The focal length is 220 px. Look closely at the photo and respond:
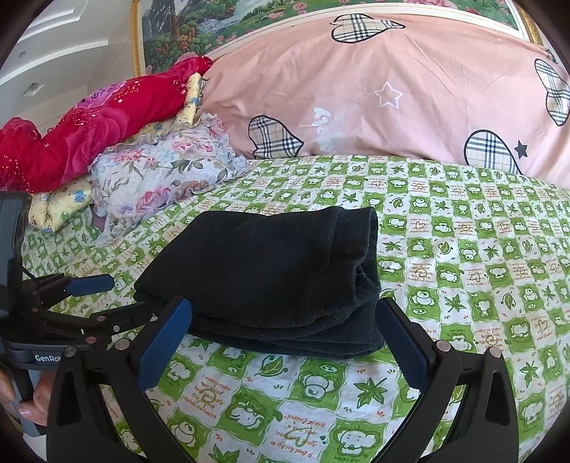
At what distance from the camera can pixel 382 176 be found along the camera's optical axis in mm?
370

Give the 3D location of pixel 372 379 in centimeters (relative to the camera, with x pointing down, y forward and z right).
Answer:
(11.3, 13.3, 7.0)

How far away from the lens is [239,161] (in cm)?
58.1

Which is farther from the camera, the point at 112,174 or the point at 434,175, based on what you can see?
the point at 112,174

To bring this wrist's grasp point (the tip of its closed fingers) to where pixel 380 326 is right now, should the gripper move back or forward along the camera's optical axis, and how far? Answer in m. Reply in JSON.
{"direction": "back", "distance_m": 0.031}

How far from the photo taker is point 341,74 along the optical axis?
37.0 centimetres

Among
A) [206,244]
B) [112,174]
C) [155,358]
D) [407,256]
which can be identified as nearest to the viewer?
[155,358]

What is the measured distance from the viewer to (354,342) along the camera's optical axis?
0.448 feet

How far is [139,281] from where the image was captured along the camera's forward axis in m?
0.196

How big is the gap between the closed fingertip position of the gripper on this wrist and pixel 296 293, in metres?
0.027

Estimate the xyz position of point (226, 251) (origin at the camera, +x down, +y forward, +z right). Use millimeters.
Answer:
(16, 196, -51)

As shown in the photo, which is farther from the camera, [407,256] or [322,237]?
[407,256]

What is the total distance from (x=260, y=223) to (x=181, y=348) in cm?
15.0

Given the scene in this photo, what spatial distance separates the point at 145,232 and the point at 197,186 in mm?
181

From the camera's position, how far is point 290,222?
0.196 metres

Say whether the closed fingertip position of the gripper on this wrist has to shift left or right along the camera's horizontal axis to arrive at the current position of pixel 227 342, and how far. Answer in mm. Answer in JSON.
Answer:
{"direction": "left", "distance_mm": 50}

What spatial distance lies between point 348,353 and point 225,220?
0.187 m

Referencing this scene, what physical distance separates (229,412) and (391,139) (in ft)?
1.684

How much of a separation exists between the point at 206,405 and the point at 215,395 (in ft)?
0.040

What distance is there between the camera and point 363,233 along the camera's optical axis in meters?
0.166

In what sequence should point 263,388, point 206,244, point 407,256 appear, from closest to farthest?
1. point 263,388
2. point 206,244
3. point 407,256

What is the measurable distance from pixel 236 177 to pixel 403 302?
466 millimetres

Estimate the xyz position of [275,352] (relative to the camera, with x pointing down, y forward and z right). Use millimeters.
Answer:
(98, 163, -6)

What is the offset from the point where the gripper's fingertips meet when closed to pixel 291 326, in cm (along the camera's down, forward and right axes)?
(2.6, 1.3, 0.5)

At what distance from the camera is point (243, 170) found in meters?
0.558

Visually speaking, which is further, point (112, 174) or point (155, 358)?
point (112, 174)

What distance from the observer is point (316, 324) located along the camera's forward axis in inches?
5.54
